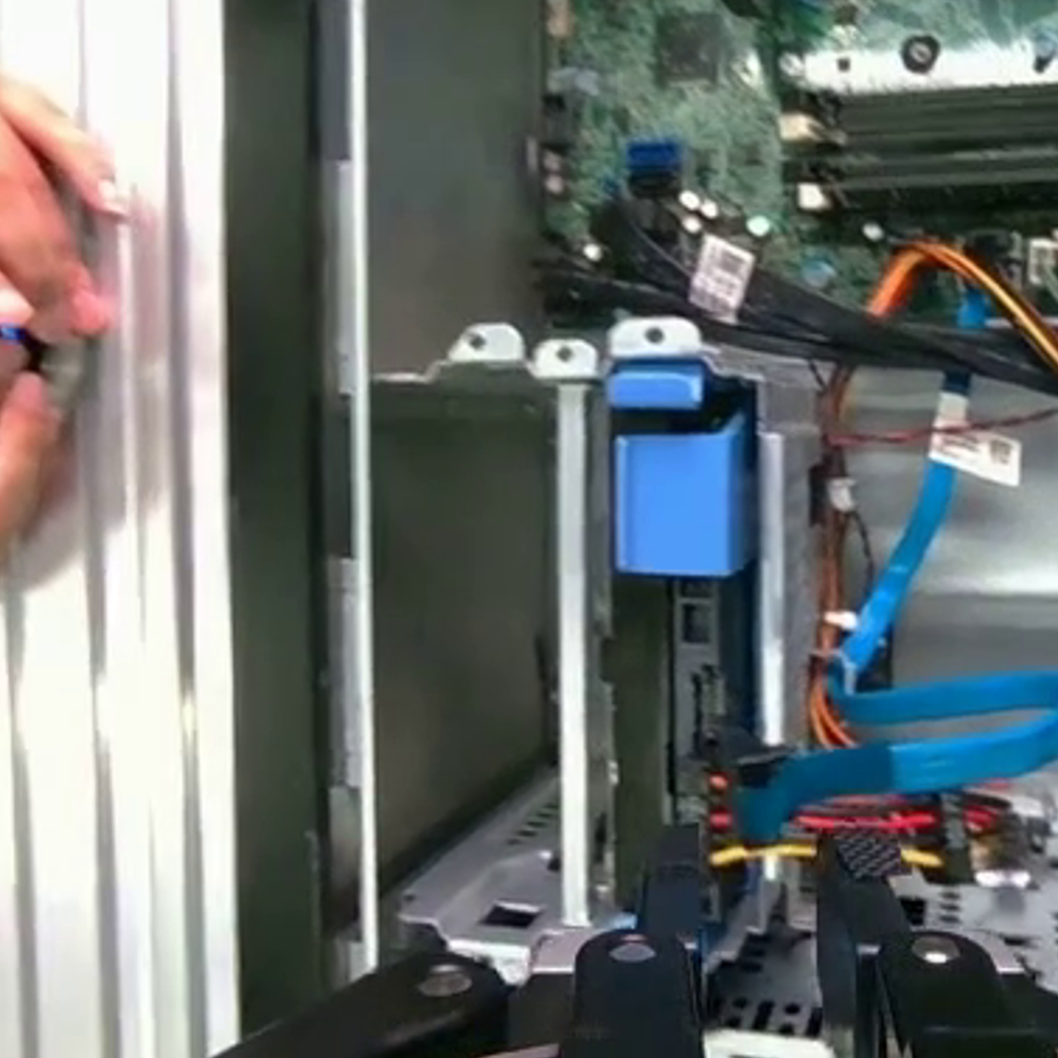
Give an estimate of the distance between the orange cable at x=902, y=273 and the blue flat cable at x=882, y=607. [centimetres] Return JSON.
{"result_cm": 9.1}
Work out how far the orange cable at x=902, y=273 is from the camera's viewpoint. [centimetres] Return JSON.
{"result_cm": 30.4}
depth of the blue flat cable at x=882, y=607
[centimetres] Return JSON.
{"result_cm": 28.9}
